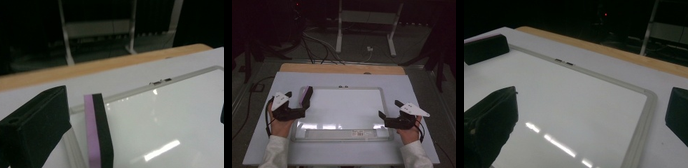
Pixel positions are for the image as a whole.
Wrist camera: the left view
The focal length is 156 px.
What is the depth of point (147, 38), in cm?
242.2
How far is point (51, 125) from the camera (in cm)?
7.3
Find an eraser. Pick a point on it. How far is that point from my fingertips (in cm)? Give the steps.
Where the fingertips would meet: at (143, 96), depth ≈ 11.4 cm
Eraser: at (98, 136), depth ≈ 18.2 cm
Ahead = object depth - fingertip depth = 18.2 - 11.4 = 6.8 cm
Right of the fingertips ≈ -4.7 cm
Down from the fingertips ≈ 5.2 cm
Total distance = √(ahead² + right² + down²) = √(6.8² + (-4.7)² + 5.2²) = 9.8 cm
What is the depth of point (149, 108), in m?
0.298
